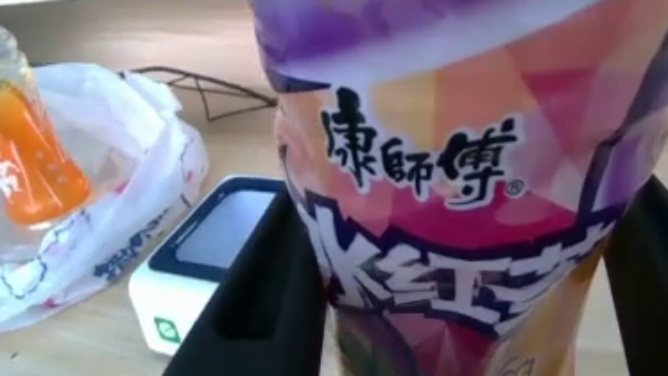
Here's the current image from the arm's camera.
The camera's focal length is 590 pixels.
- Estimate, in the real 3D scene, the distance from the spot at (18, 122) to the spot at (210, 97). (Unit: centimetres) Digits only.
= 31.2
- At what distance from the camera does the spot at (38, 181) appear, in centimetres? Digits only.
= 56.7
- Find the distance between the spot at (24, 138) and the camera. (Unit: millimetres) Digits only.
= 551
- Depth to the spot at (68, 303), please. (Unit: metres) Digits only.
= 0.472
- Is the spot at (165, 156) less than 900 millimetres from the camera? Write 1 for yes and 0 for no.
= 1
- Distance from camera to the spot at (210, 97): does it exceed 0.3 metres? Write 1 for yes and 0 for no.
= 1
